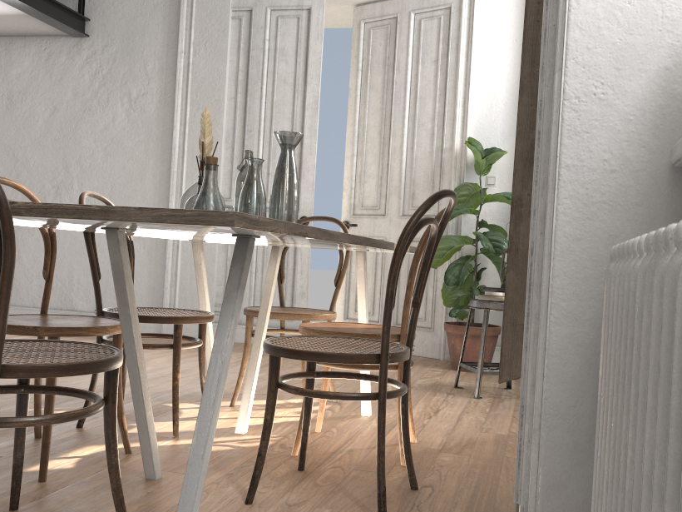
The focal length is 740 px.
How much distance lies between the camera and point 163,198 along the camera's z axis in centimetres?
611

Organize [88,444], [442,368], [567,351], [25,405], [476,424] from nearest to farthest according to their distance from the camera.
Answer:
[567,351]
[25,405]
[88,444]
[476,424]
[442,368]

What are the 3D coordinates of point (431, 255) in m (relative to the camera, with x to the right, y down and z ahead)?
(0.28, 0.00, 2.26)

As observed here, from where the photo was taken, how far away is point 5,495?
2.05m

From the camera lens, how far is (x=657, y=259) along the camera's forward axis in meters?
0.74

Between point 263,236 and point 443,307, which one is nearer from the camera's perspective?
point 263,236

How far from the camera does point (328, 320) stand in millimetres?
3378

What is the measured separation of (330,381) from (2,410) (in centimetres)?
144

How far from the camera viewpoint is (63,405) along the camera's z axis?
127 inches

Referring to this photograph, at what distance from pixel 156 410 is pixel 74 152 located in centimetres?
375

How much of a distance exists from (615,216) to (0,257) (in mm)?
1184

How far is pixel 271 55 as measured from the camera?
5924mm

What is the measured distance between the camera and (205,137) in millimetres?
2593

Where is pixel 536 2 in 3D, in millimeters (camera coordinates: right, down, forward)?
(544, -705, 2047)

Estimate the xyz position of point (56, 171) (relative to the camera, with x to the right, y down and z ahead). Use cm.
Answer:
(-241, -72, 638)

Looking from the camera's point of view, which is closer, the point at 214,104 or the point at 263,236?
the point at 263,236

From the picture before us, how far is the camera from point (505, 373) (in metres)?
2.01

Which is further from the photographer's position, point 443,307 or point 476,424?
point 443,307

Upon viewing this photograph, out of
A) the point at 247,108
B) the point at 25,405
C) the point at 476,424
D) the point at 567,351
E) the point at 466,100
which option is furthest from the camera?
the point at 247,108

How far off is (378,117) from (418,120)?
1.28 feet

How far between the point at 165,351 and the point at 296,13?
2.82 meters

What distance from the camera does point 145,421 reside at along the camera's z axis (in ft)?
7.15

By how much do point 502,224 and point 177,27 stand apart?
122 inches
